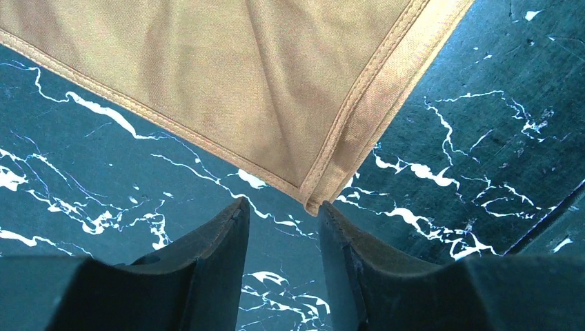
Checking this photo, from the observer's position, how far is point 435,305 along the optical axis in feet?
0.128

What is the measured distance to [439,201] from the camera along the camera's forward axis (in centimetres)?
19.9

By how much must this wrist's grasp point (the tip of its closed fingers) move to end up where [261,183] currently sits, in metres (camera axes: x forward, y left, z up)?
(0.055, 0.015, 0.008)

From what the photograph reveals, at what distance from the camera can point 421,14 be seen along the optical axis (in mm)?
152

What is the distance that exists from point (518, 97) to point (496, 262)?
180 mm

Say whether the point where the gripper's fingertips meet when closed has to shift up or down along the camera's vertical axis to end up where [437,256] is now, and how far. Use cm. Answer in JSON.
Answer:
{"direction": "down", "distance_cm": 4.7}

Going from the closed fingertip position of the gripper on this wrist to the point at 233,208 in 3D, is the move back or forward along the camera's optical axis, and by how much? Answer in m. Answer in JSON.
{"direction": "back", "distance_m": 0.023}

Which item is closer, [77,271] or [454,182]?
[77,271]

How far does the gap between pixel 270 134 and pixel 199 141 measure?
1.77 inches

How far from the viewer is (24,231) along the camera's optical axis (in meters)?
0.240

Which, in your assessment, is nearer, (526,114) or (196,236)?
(196,236)

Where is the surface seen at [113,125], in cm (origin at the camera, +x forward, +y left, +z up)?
(19.5, 11.5, 2.9)

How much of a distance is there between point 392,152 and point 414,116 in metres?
0.025

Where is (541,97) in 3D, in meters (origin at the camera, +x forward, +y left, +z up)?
(0.167, -0.144, 0.040)

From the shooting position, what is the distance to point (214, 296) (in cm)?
7.9

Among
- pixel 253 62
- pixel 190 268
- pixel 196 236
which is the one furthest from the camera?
pixel 253 62

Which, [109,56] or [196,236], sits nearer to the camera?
[196,236]

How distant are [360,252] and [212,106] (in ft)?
0.442

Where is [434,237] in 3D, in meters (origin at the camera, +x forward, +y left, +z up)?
(0.210, -0.105, -0.049)

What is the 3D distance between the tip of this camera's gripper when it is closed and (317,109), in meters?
0.063

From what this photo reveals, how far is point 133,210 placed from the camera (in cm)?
22.2

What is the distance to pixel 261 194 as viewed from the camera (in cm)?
20.8

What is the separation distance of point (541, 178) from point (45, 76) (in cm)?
32.0

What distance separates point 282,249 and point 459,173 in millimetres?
133

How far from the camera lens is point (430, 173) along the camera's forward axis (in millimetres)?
191

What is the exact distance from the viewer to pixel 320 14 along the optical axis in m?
0.157

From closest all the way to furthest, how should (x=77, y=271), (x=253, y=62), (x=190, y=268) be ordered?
(x=77, y=271), (x=190, y=268), (x=253, y=62)
